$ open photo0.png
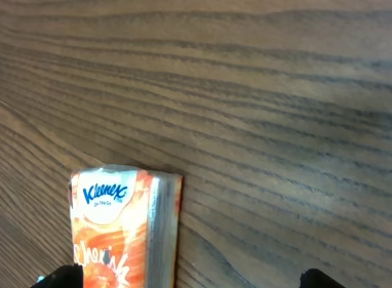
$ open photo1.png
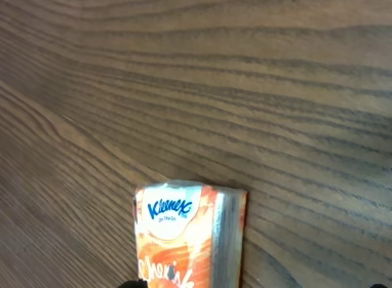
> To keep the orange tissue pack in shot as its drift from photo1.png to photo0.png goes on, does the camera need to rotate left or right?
left
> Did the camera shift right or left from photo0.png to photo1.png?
left
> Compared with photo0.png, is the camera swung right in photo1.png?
no
